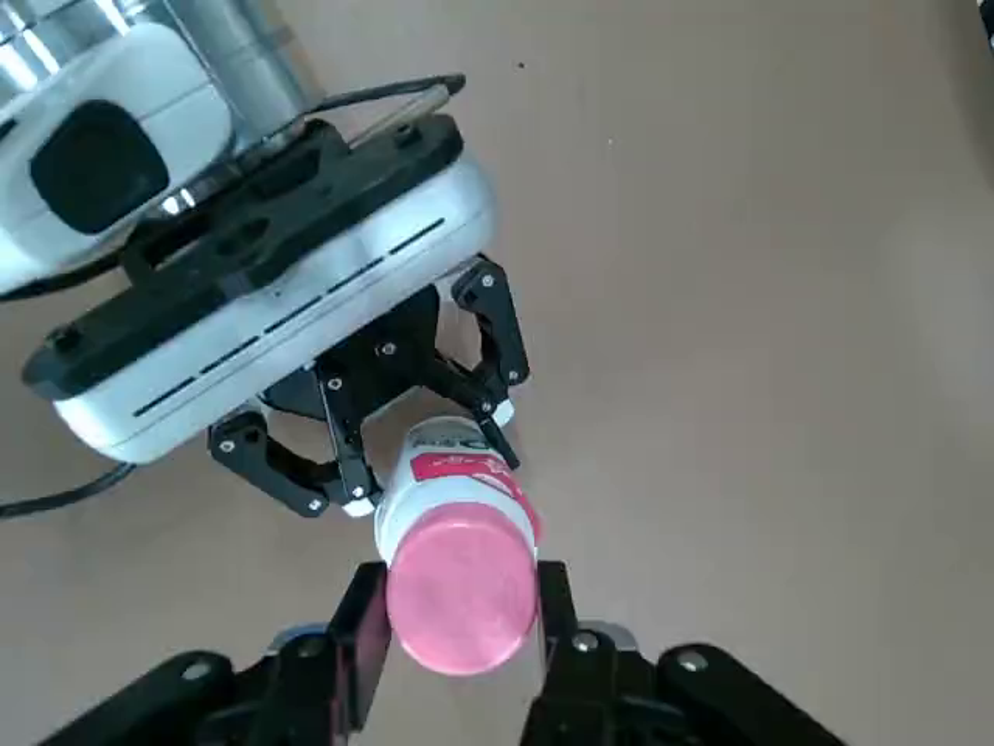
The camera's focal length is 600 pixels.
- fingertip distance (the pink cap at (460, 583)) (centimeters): 1.3
